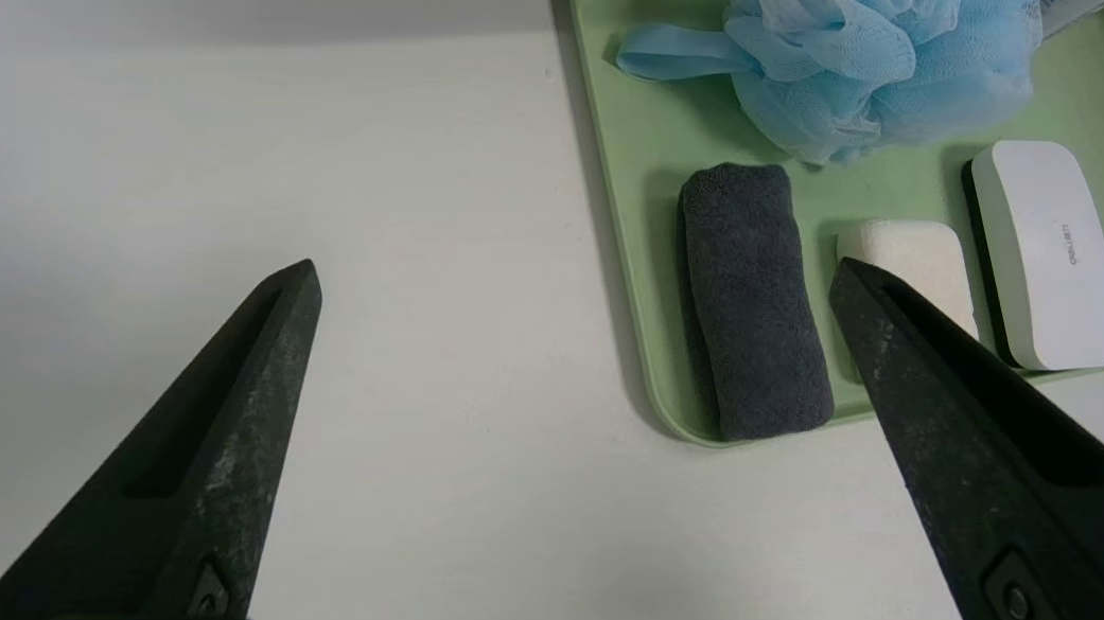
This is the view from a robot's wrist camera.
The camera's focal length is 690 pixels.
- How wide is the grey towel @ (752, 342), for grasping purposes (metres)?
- 0.049 m
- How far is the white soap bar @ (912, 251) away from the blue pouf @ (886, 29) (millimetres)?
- 121 mm
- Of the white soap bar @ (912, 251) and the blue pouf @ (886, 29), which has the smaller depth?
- the blue pouf
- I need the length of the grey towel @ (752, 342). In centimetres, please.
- 12.5 cm
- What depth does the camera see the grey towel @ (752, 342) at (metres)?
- 0.303 m
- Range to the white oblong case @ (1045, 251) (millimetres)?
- 364 mm
